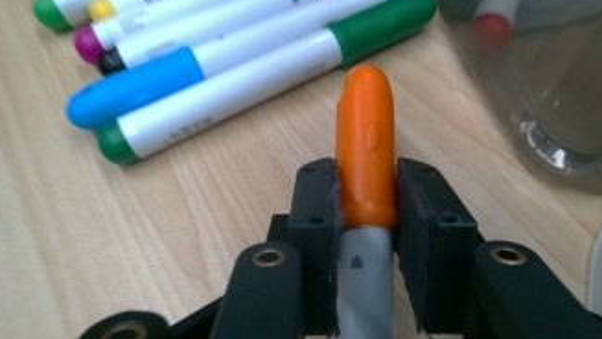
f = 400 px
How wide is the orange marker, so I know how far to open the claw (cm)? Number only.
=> 1.6
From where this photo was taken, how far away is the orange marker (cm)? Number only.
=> 10.1
